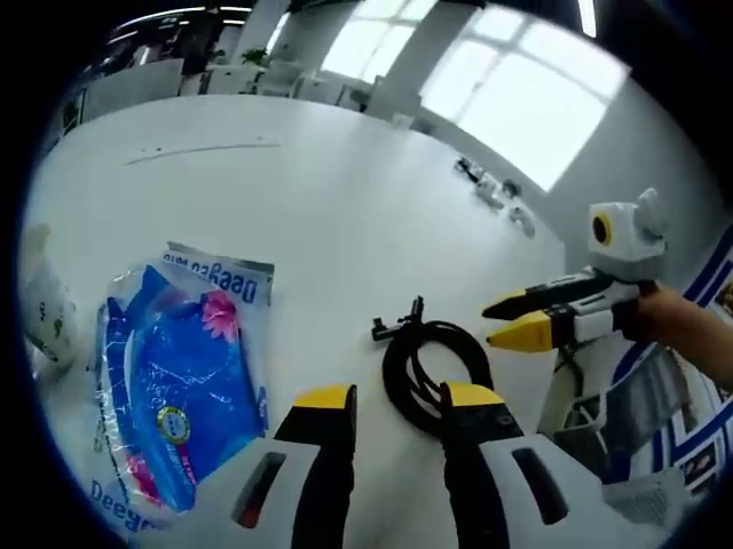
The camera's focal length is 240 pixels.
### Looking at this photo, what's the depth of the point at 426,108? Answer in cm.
207.2 cm.

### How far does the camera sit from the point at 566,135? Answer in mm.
1383 mm.

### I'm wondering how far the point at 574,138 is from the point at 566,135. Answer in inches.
3.1 in.

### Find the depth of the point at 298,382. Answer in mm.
139 mm.

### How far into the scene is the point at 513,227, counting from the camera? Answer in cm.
69.0 cm.

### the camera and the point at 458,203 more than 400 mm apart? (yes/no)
Yes.

